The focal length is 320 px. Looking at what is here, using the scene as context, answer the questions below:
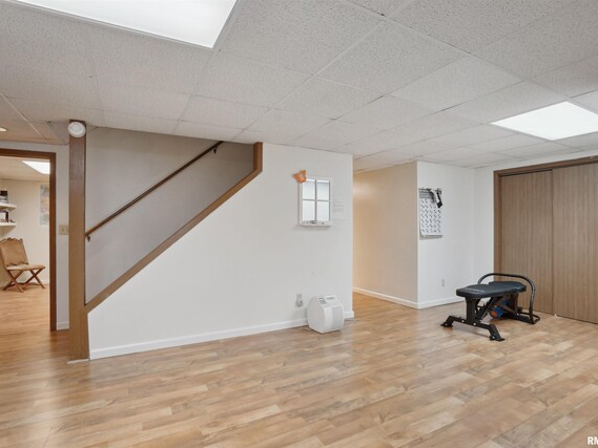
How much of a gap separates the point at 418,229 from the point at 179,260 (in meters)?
3.58

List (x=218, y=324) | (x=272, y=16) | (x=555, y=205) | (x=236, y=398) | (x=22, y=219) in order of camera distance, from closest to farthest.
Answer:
(x=272, y=16) → (x=236, y=398) → (x=218, y=324) → (x=555, y=205) → (x=22, y=219)

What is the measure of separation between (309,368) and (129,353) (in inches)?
71.8

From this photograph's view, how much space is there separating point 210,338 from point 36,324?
2.42m

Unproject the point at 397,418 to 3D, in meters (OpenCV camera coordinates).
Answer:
(0.65, 1.29, 2.14)

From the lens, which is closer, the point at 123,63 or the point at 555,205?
the point at 123,63

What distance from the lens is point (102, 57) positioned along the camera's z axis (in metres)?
1.90

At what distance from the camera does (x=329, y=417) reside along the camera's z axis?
2.13 metres

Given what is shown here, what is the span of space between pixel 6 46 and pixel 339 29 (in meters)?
1.89

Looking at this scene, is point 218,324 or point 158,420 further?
point 218,324

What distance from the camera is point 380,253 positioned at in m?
5.68

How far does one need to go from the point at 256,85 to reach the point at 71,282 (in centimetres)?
254

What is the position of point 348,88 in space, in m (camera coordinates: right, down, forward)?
(0.37, -1.02, 2.42)

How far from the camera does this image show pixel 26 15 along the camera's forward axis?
4.91ft

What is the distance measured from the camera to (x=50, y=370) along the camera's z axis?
2708 millimetres

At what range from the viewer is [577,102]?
8.98 ft

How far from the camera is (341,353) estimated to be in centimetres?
324

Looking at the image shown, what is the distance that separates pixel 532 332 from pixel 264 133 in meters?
4.01

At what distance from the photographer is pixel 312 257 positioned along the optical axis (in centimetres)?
424

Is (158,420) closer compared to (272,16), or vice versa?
(272,16)

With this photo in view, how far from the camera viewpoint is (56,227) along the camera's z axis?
3.87 m

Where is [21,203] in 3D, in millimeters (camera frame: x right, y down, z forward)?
(-5884, -447, 6464)

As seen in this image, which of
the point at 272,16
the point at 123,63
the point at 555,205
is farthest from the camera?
the point at 555,205
